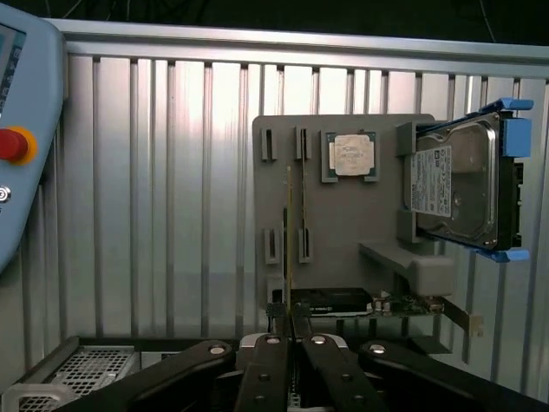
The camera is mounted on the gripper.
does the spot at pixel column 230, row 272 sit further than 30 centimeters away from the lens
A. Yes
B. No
A
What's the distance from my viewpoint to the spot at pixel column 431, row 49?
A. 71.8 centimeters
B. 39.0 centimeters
B
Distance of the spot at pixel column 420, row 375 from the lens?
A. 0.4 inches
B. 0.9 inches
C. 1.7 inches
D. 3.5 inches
D
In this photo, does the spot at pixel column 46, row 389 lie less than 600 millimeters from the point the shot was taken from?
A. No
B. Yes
B
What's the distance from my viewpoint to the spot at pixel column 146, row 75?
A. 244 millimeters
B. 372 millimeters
B
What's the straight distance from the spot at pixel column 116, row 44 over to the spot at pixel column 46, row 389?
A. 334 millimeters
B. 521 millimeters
A
